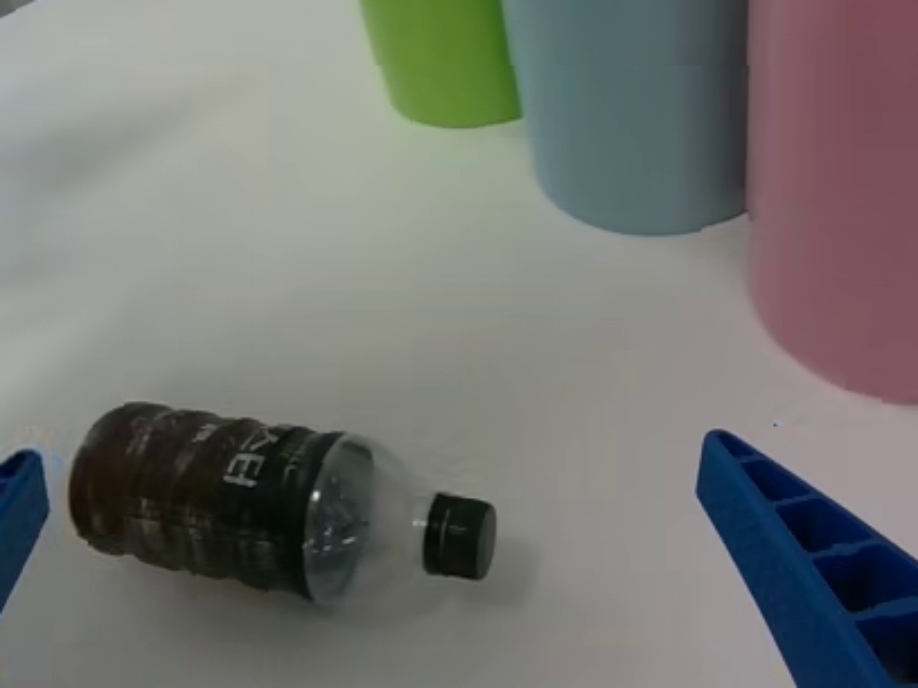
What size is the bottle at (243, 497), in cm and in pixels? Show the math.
True size ≈ 18.4 cm
Edge pixels: (74, 459), (490, 554)
Size in pixels = √((490 − 74)² + (554 − 459)²) = 427 px
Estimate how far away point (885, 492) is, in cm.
36.2
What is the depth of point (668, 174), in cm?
48.2
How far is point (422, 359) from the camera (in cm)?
47.4
